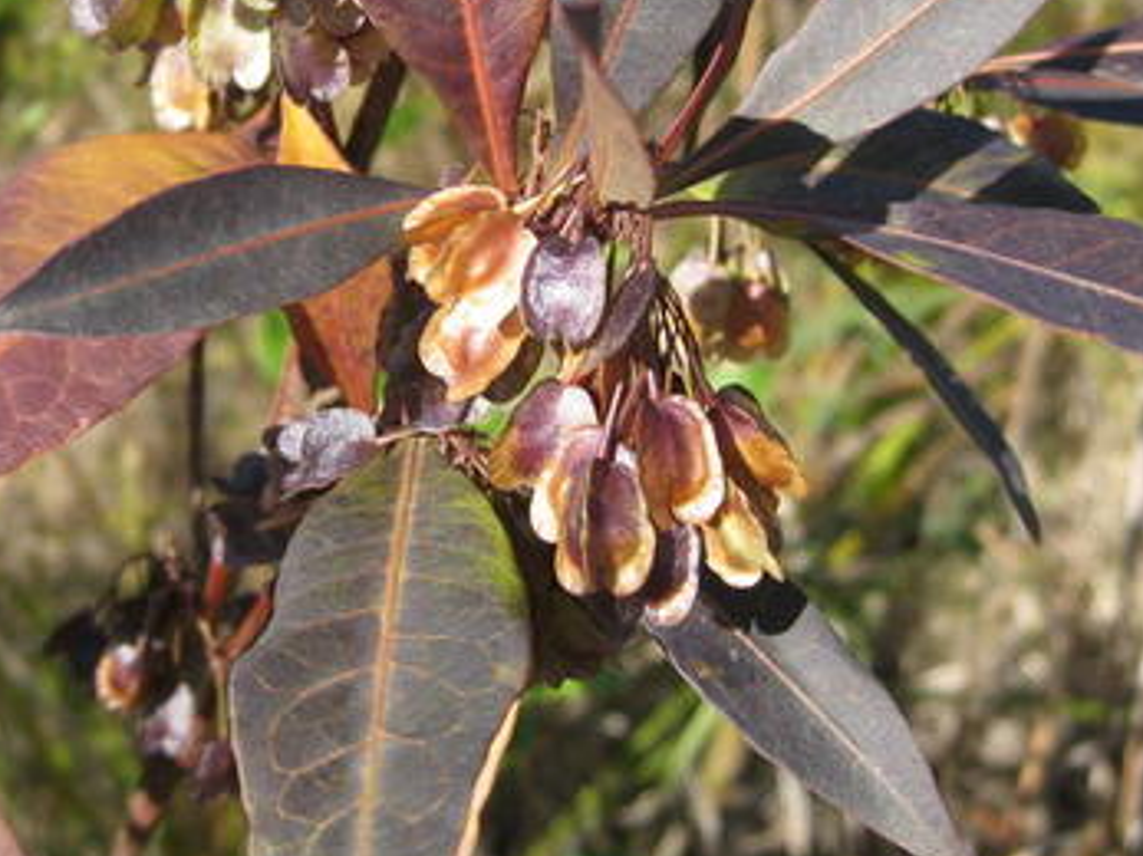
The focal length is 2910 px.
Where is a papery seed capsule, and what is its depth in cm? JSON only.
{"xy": [607, 528], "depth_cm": 29.9}
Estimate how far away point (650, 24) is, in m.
0.318
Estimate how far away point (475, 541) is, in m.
0.309
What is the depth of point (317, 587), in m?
0.304
